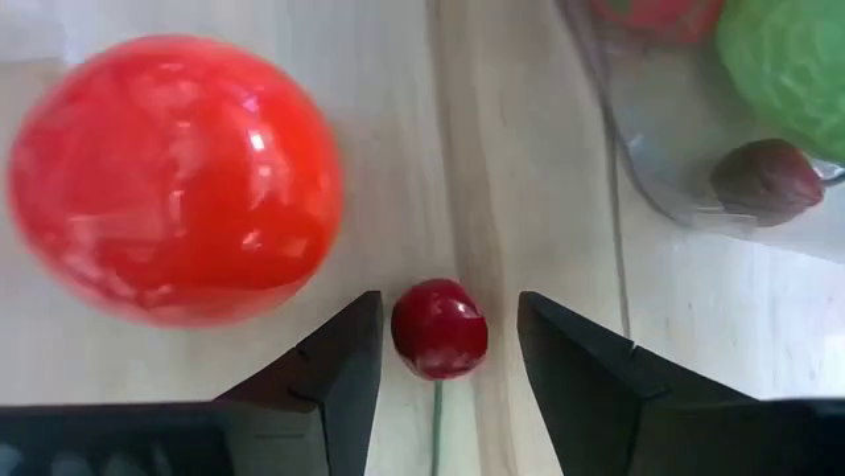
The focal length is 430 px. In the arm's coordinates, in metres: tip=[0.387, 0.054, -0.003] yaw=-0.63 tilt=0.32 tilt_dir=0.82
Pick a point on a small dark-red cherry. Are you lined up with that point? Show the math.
Small dark-red cherry: pixel (439, 325)
Spot straight below the gripper: (462, 309)
Gap right in the picture ≈ -0.007 m
Gap up in the picture ≈ -0.001 m
Picture right, in the arm's axes = (cos(yaw), sin(yaw)) = (cos(-0.63), sin(-0.63)) = (0.808, -0.589)
Picture up, in the arm's axes = (-sin(yaw), cos(yaw)) = (0.589, 0.808)
Move = gap right × picture right + gap up × picture up = -0.007 × (0.808, -0.589) + (-0.001) × (0.589, 0.808) = (-0.006, 0.003) m
Target = tip + move = (0.387, 0.054) + (-0.006, 0.003) = (0.381, 0.057) m
Length of the move = √((-0.006)² + 0.003²) = 0.007 m
Lined up (within 0.02 m)? 0.007 < 0.02, so yes
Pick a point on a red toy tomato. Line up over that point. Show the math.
Red toy tomato: pixel (173, 179)
Spot straight below the gripper: (462, 309)
Gap right in the picture ≈ -0.049 m
Gap up in the picture ≈ 0.030 m
Picture right, in the arm's axes = (cos(yaw), sin(yaw)) = (cos(-0.63), sin(-0.63)) = (0.808, -0.589)
Picture up, in the arm's axes = (-sin(yaw), cos(yaw)) = (0.589, 0.808)
Move = gap right × picture right + gap up × picture up = -0.049 × (0.808, -0.589) + 0.030 × (0.589, 0.808) = (-0.022, 0.053) m
Target = tip + move = (0.387, 0.054) + (-0.022, 0.053) = (0.365, 0.107) m
Length of the move = √((-0.022)² + 0.053²) = 0.057 m
Lined up to begin with (within 0.02 m)? 0.057 ≥ 0.02, so no
